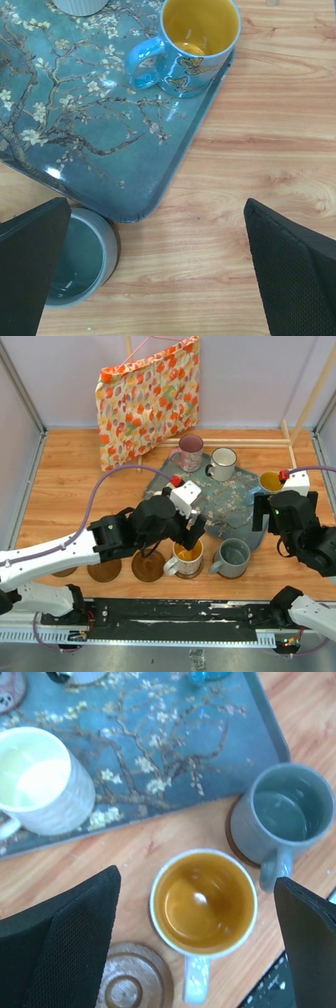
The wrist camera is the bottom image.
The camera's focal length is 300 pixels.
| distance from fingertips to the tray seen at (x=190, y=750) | 11.8 in |
